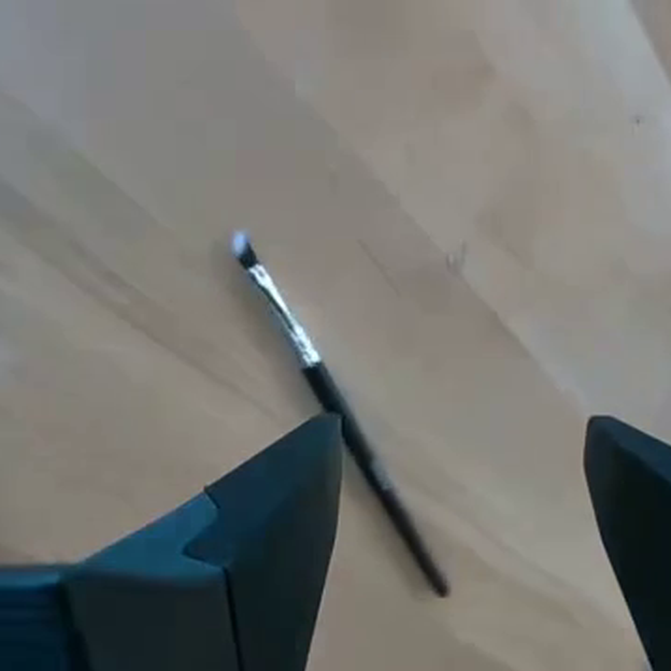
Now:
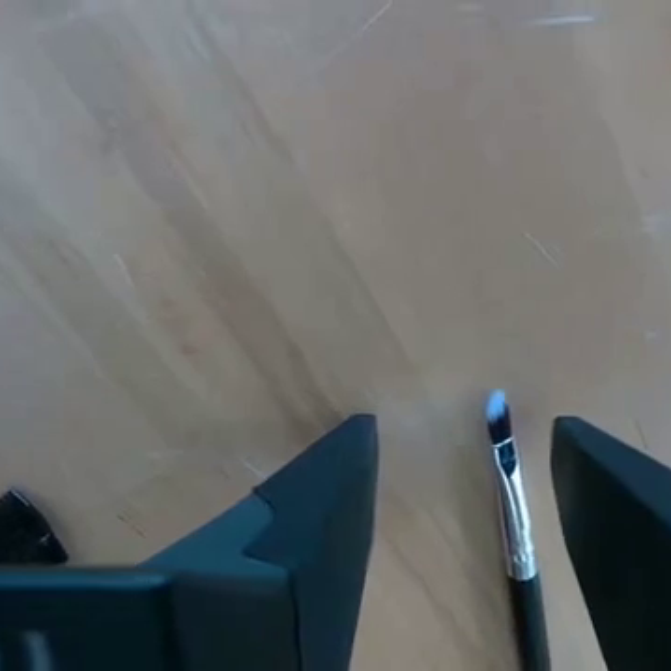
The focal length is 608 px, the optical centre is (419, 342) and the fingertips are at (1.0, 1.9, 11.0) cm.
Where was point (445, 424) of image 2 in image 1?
[206, 265]
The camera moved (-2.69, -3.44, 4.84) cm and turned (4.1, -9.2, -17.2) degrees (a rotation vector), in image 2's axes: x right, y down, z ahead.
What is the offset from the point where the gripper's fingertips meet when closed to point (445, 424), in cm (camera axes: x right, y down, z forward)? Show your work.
In image 1: (206, 265)
Lens distortion: small
Corrected for the turn = (206, 265) rotated by (-4.1, 9.2, 17.2) degrees = (335, 268)
Shift in y = 268 - 424 = -156 px
Pixels from centre = 268 - 342 = -74 px
Depth = (focal length * move down - pixels from centre * move ahead) / shift = (608 * (-3.44) - (-74) * 4.84) / (-156) = (-2091.52 - (-358.16)) / (-156) = -1733.36 / (-156) = 11.1 cm
Right of the camera = (x - centre x) * depth / focal length = (445 - 419) * 11.1 / 608 = 0.5 cm
Down from the camera = (y - centre y) * depth / focal length = (424 - 342) * 11.1 / 608 = 1.5 cm
From the fingertips = (right, down, depth) - fingertips = (0.5, 1.5, 11.1) - (1.0, 1.9, 11.0) = (-0.5, -0.4, 0.1) cm
Between the fingers? yes
